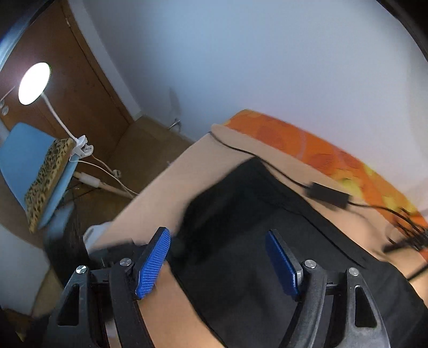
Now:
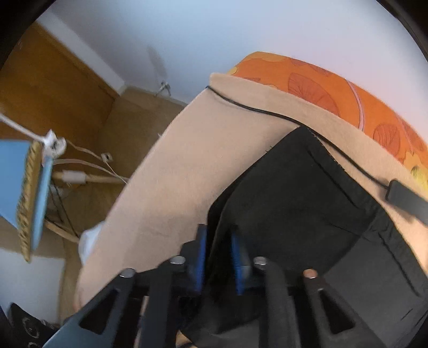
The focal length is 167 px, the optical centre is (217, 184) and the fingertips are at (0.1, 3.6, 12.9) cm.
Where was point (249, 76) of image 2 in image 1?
[235, 127]
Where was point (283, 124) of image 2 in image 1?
[247, 156]
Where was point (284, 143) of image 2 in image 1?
[241, 166]
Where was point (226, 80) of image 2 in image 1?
[221, 129]
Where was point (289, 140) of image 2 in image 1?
[245, 165]
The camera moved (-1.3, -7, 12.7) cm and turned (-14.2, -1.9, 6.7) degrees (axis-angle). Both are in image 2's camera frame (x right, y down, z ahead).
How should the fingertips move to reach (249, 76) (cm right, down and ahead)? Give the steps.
Same point in image 1: (235, 127)
Lens distortion: too large to triangulate
Depth by eye ≈ 19.8 cm
Right of the camera ≈ 4.6 cm
Down from the camera ≈ -15.3 cm
From the fingertips = (right, down, depth) − fingertips = (4.6, -15.3, 19.8) − (0.1, 3.6, 12.9) = (4.5, -18.9, 6.9) cm
Would closing now pinch that exact spot? no
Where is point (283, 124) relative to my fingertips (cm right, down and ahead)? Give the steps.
Same point in image 1: (247, 156)
Lens distortion: too large to triangulate
Depth by eye ≈ 15.4 cm
Right of the camera ≈ 6.8 cm
Down from the camera ≈ -6.2 cm
From the fingertips = (right, down, depth) − fingertips = (6.8, -6.2, 15.4) − (0.1, 3.6, 12.9) = (6.7, -9.8, 2.5) cm
Would closing now pinch that exact spot? no
